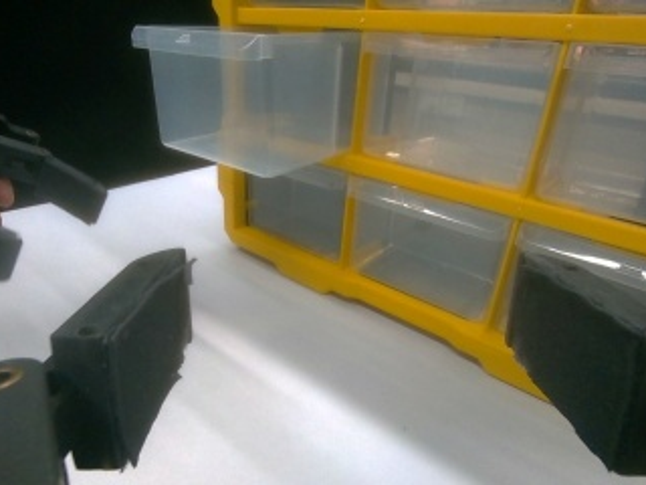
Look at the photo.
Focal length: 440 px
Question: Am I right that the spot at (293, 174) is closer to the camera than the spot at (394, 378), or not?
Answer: no

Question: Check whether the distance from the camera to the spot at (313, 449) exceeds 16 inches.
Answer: no

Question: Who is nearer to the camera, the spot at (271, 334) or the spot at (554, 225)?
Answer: the spot at (554, 225)

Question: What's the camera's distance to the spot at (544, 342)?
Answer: 3.5 inches

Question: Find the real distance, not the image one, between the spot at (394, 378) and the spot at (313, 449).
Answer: 3.1 inches

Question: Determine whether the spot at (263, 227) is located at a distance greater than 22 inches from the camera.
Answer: no

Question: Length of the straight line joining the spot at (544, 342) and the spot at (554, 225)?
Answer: 7.2 inches

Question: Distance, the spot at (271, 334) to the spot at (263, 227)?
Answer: 5.1 inches

